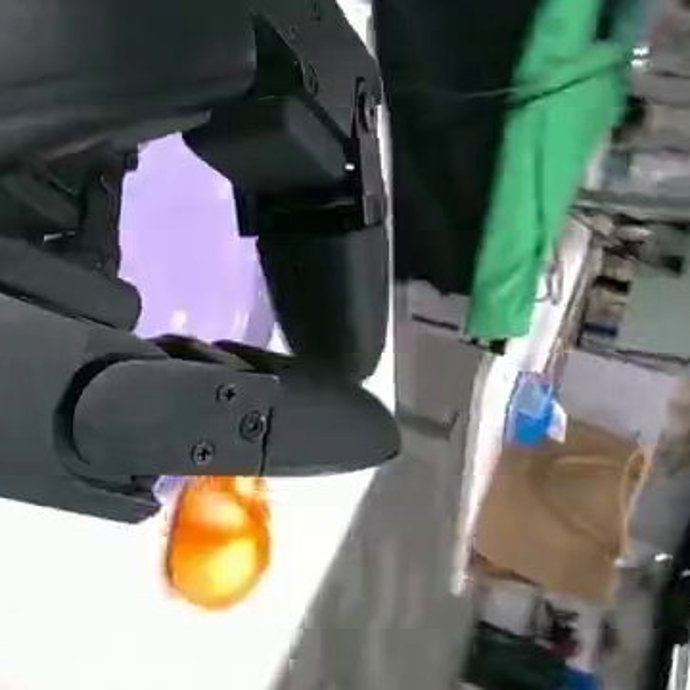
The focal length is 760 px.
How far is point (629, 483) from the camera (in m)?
1.25
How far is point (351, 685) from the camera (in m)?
3.03
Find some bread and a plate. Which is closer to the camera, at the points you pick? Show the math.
Bread: pixel (215, 541), depth ≈ 45.3 cm
Plate: pixel (192, 244), depth ≈ 41.0 cm
Depths: 41.0 < 45.3
Closer to the camera: plate
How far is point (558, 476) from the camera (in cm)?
127.2
